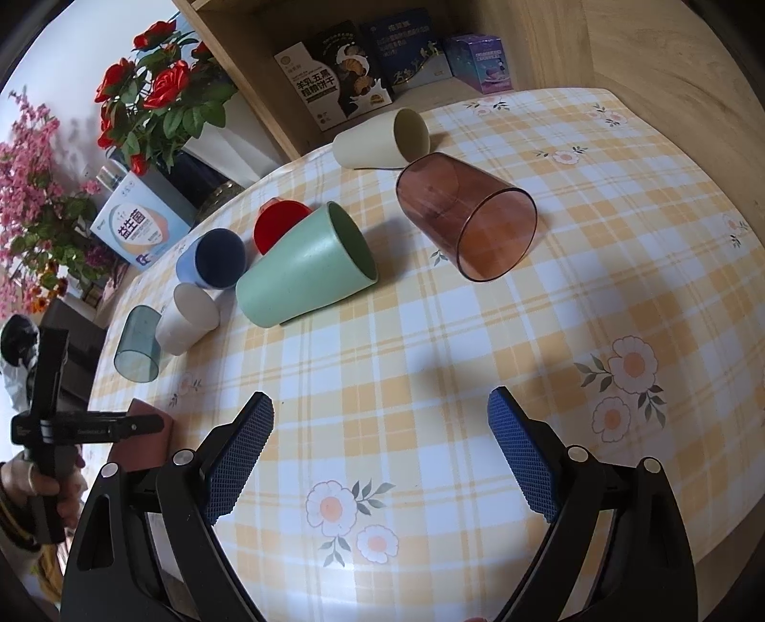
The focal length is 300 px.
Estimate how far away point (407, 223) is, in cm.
26.3
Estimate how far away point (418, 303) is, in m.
0.215
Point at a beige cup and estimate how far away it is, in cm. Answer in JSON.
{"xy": [394, 139], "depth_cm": 25.9}
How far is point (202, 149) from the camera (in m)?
0.369
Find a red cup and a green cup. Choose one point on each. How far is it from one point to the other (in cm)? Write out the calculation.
Red cup: pixel (277, 216), depth ≈ 27.0 cm
Green cup: pixel (322, 260), depth ≈ 19.4 cm
Gap across the image ≈ 8.8 cm
Depth gap = 27.0 − 19.4 = 7.6 cm
Distance = √(gap across the image² + depth gap²) = √(8.8² + 7.6²) = 11.6 cm
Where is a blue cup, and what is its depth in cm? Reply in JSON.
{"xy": [213, 262], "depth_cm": 30.2}
